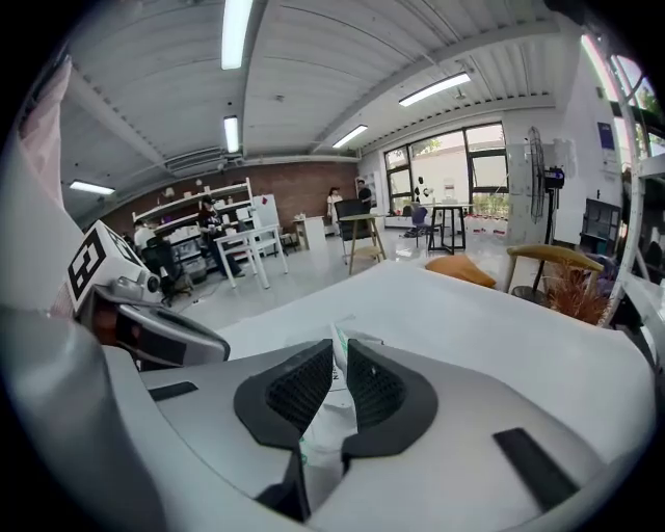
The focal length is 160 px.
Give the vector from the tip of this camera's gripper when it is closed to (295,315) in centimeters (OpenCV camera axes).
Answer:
(-7.7, 4.4, 17.5)

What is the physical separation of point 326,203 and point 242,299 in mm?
4111

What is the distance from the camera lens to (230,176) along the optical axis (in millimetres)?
3396

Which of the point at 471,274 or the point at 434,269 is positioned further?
the point at 434,269

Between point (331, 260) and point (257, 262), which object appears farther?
point (331, 260)

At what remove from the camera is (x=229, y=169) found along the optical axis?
10.925ft

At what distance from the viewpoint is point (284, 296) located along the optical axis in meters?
1.791

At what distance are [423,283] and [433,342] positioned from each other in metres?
0.165

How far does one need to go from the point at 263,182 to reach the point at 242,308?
380.1 cm

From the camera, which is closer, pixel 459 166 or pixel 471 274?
pixel 471 274

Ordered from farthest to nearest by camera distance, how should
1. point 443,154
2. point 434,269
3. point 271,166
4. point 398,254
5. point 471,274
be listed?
1. point 271,166
2. point 443,154
3. point 398,254
4. point 434,269
5. point 471,274

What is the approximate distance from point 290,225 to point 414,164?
162.66 inches

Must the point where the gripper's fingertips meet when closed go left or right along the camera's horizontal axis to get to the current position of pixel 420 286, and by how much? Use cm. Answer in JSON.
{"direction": "right", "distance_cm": 17.8}

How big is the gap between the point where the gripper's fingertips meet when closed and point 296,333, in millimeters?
156

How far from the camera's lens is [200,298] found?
6.487 ft

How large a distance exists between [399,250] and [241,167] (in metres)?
4.564

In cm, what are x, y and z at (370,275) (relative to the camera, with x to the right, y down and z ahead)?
(7.7, 2.9, 39.2)

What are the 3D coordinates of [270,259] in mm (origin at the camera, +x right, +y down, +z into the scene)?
(-1652, -123, 3542)

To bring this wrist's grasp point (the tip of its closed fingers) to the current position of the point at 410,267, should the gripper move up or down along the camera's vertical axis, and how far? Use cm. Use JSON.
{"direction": "up", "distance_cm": 4.4}

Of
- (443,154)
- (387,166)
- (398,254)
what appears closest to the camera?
(398,254)

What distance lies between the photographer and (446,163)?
3102 mm

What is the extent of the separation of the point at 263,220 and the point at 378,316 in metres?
4.107

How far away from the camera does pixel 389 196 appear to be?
497.4cm

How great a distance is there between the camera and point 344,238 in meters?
2.215

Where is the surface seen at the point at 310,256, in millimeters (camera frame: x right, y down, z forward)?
(-631, -175, 3265)

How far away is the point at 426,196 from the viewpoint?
3923mm

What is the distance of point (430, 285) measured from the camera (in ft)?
1.008
